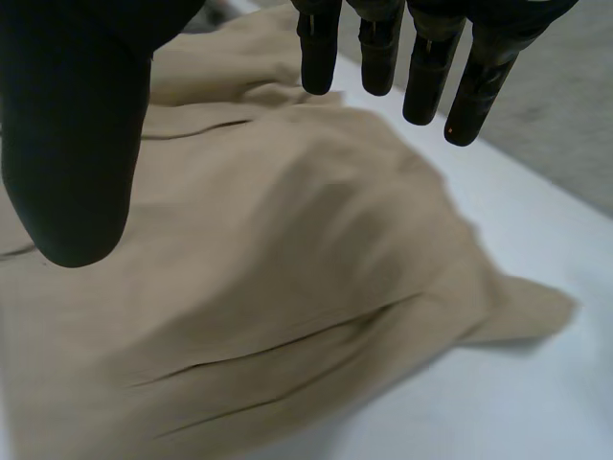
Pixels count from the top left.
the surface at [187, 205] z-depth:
9.8 inches.
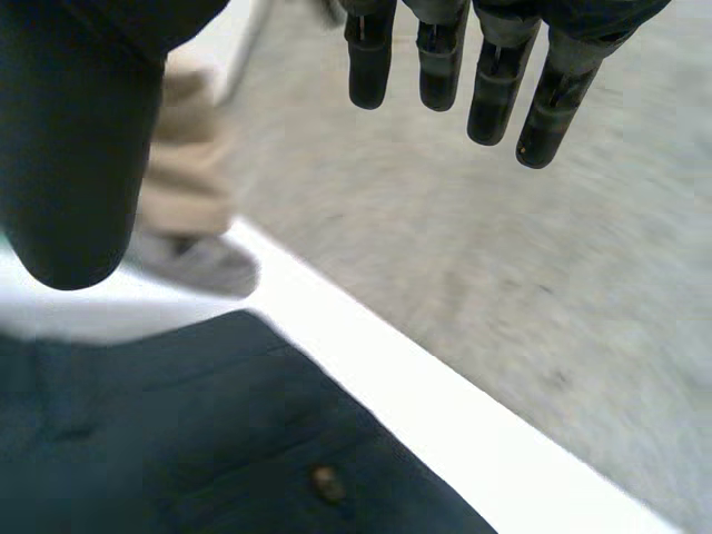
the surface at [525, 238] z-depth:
23.6 inches.
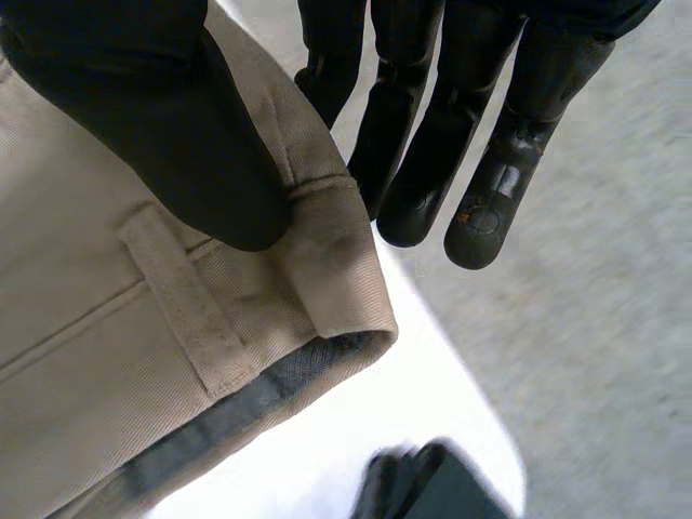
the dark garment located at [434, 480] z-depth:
12.2 inches.
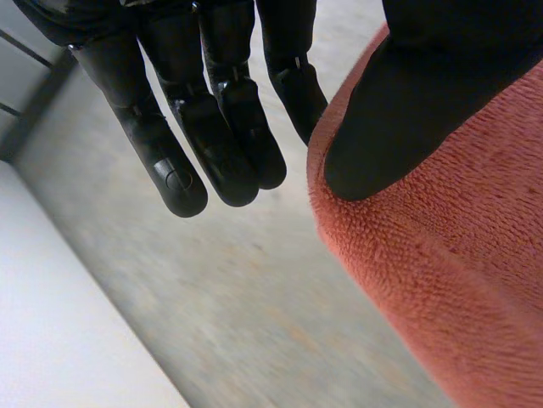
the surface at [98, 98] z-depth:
41.0 inches.
